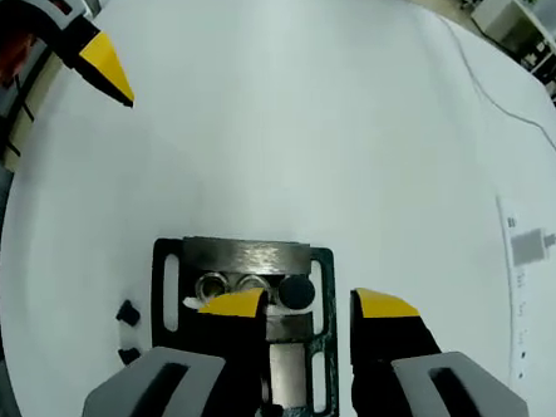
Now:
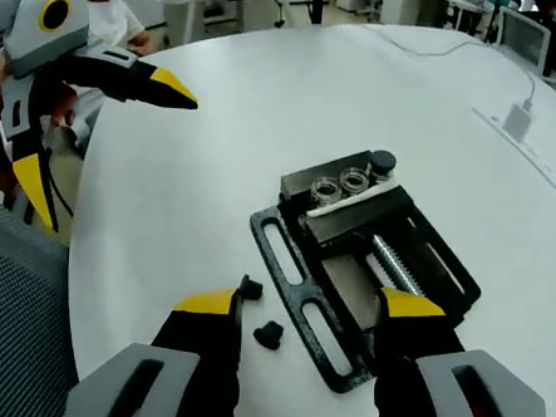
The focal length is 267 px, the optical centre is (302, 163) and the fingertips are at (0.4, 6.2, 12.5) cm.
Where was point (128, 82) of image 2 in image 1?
[64, 45]
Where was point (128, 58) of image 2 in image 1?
[70, 11]
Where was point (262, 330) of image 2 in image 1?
[124, 351]
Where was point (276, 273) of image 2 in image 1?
[156, 311]
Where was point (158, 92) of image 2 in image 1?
[90, 71]
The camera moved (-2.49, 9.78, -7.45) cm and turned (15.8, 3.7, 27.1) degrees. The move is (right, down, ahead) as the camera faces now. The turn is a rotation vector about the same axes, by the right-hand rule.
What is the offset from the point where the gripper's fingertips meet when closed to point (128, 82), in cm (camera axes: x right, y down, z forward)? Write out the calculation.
Match in image 1: (64, 45)
Lens distortion: too large to triangulate
Estimated depth ≈ 17.7 cm
Right of the camera ≈ -14.3 cm
Down from the camera ≈ -6.7 cm
Offset = (right, down, depth) − fingertips = (-14.3, -6.7, 17.7) − (0.4, 6.2, 12.5) = (-14.7, -12.9, 5.2) cm
Would closing now pinch that exact spot? no
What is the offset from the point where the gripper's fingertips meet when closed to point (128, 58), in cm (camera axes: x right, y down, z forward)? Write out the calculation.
Match in image 1: (70, 11)
Lens distortion: too large to triangulate
Estimated depth ≈ 17.8 cm
Right of the camera ≈ -14.8 cm
Down from the camera ≈ -9.0 cm
Offset = (right, down, depth) − fingertips = (-14.8, -9.0, 17.8) − (0.4, 6.2, 12.5) = (-15.2, -15.2, 5.3) cm
Would closing now pinch that exact spot? no
